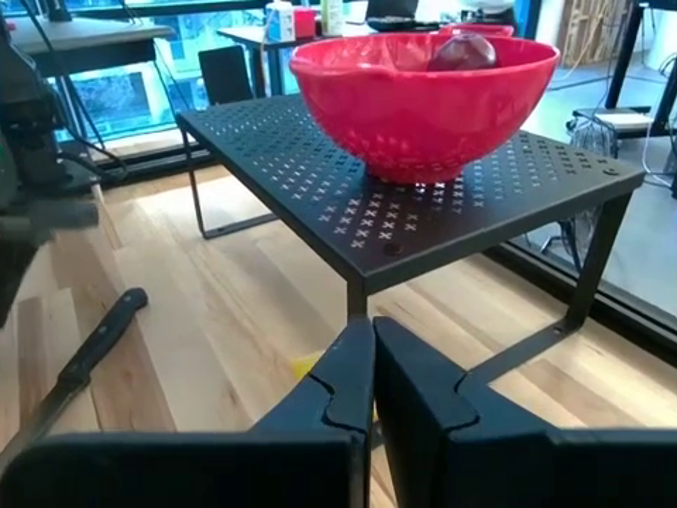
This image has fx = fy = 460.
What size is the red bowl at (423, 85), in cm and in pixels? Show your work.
True size ≈ 11.6 cm
Edge pixels: (314, 116), (540, 96)
Apparent size = sqrt((540 - 314)^2 + (116 - 96)^2) = 227 px
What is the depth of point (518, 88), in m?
0.216
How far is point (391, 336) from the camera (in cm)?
9.1
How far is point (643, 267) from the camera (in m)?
1.873
